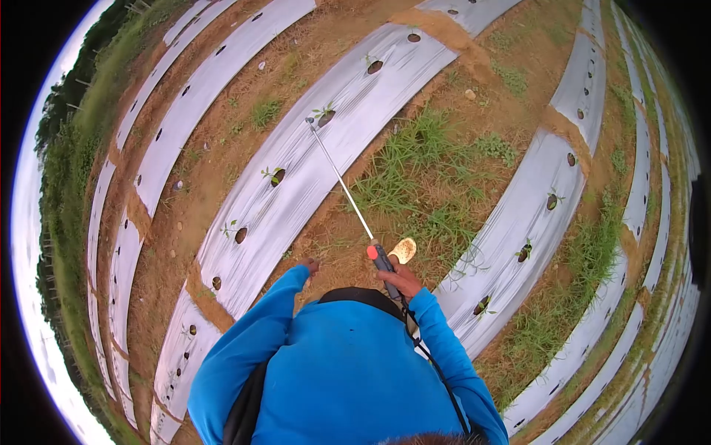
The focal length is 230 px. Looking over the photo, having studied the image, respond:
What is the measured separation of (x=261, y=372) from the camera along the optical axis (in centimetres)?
20.9

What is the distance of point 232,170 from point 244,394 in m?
1.608

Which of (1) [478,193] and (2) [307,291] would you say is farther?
(2) [307,291]

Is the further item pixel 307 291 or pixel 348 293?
pixel 307 291

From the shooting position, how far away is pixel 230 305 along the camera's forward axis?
4.179 feet

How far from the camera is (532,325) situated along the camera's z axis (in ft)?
3.872

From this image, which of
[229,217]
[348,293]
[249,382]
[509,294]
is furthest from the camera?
[229,217]

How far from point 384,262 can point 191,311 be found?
1695 mm

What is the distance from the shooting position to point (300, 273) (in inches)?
24.82

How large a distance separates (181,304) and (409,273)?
1903 mm

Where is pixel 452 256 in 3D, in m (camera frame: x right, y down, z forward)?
(0.520, 0.136, 1.211)

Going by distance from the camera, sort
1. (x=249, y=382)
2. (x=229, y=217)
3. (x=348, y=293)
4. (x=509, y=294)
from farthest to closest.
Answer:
1. (x=229, y=217)
2. (x=509, y=294)
3. (x=348, y=293)
4. (x=249, y=382)

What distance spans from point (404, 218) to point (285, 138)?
2.707 feet

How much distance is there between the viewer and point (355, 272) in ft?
4.382

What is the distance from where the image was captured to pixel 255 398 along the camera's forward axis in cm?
17.0

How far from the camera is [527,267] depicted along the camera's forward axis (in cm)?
106.3

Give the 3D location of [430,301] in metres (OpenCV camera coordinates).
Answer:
(0.148, 0.146, 0.450)

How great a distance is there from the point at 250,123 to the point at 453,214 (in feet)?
4.888

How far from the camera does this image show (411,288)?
1.531 ft

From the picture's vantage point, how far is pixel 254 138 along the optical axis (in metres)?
1.379

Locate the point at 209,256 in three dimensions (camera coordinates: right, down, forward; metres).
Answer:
(-1.029, 0.164, 1.300)

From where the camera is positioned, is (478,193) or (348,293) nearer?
(348,293)

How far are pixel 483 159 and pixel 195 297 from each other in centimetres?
221.1
